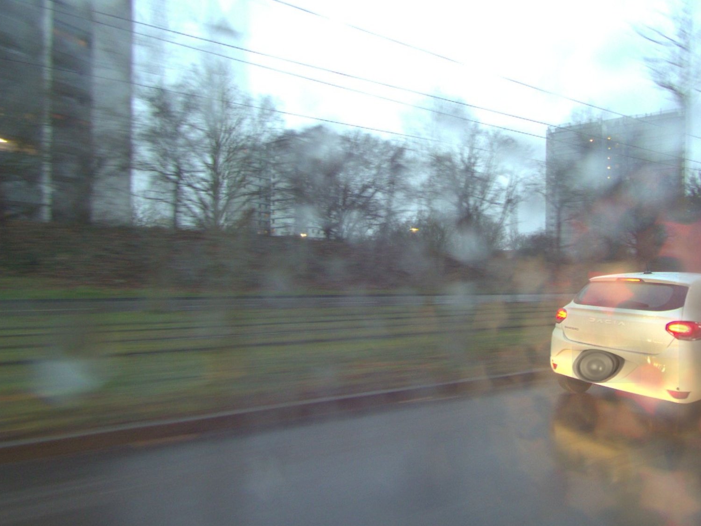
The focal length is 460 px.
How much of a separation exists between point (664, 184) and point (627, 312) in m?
7.84

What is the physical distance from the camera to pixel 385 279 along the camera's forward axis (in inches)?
1159

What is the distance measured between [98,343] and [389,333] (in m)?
5.14

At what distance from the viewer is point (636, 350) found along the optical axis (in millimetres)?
3982

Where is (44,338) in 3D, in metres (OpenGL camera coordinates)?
(-5.30, -1.25, -8.17)

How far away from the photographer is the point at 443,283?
100 feet

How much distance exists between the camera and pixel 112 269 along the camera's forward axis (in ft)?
75.2

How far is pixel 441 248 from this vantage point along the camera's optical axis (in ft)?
120

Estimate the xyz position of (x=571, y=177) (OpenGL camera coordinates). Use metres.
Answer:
(11.38, 4.22, -23.17)

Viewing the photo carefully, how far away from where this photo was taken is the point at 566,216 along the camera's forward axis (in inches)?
1448

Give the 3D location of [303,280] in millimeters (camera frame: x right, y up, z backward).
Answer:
(-2660, -994, -26680)

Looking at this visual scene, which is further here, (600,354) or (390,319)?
(390,319)

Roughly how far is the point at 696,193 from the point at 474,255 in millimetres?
14607

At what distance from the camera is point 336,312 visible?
44.4 ft

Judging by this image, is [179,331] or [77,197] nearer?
[179,331]

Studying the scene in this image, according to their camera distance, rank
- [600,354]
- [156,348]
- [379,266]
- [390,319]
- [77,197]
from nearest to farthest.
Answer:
[600,354] → [156,348] → [390,319] → [77,197] → [379,266]

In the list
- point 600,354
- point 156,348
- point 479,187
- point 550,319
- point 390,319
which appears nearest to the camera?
point 600,354

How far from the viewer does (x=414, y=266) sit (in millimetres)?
32240

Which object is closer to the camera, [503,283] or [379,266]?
[379,266]

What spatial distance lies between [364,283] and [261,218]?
8.63 m

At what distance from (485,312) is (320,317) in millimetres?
5241

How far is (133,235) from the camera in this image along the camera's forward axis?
2630 centimetres

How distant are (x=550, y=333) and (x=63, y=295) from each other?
20.1 metres
